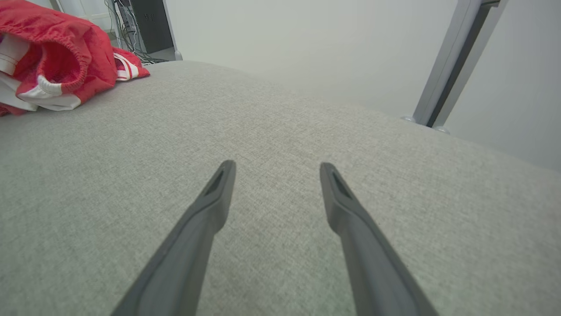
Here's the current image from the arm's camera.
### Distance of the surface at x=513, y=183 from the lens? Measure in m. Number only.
0.158

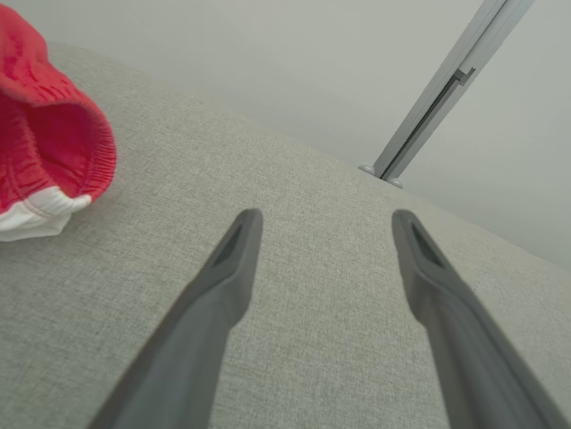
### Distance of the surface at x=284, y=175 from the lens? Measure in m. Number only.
0.334

